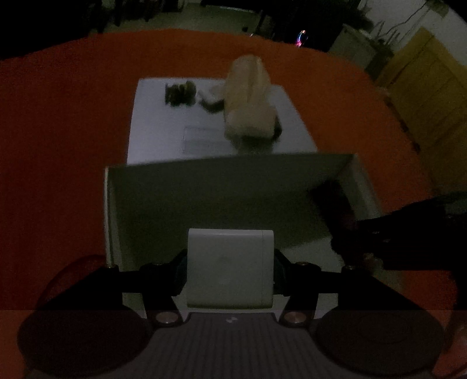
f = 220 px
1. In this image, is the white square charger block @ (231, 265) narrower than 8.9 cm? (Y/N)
Y
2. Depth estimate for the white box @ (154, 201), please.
27.1 cm
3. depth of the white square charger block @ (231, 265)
11.6 cm
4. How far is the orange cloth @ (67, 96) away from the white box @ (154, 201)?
40.2 cm
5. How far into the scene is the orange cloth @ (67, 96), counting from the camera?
35.8 cm
